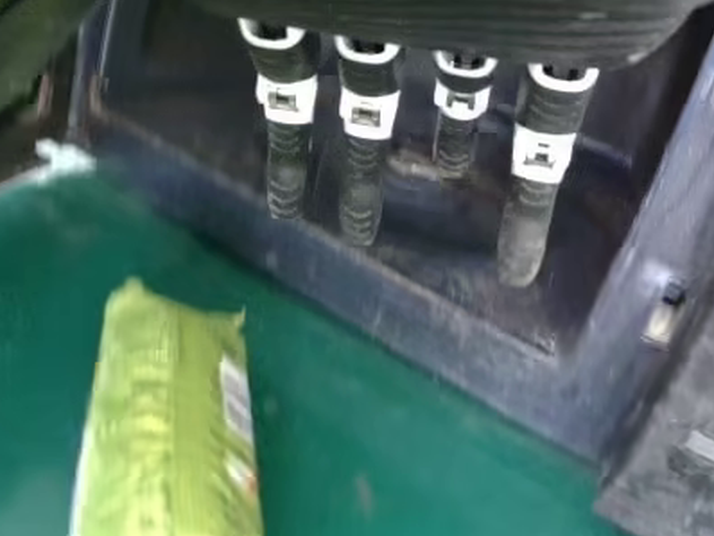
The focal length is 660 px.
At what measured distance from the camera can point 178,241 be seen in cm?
34.4

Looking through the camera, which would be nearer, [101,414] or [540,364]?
[101,414]

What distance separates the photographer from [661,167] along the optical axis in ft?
0.708

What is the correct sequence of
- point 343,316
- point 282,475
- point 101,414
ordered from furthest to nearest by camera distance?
1. point 343,316
2. point 282,475
3. point 101,414

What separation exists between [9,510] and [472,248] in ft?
0.821

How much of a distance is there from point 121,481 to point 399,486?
118mm

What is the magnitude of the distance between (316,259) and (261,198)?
0.139ft

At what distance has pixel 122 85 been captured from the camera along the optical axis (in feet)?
1.212

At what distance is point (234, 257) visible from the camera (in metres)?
0.340

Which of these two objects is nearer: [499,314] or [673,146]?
[673,146]

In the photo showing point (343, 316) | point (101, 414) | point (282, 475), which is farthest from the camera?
point (343, 316)

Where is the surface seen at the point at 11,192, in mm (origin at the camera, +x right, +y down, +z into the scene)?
(-190, -36, 331)

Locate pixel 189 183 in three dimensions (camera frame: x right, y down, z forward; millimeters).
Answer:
(-90, -44, 343)

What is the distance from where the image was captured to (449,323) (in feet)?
0.934

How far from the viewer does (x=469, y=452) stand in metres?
0.270

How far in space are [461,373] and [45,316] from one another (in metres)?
0.182

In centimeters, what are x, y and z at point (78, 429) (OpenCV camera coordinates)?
(-10.0, 6.0, 22.1)

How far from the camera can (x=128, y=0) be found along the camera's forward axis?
34.3 centimetres

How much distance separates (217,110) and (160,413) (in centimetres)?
26.3

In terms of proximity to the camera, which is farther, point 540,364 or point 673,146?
point 540,364

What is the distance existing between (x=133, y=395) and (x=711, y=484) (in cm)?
19.7

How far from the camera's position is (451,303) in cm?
28.7

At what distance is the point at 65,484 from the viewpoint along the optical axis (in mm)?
200
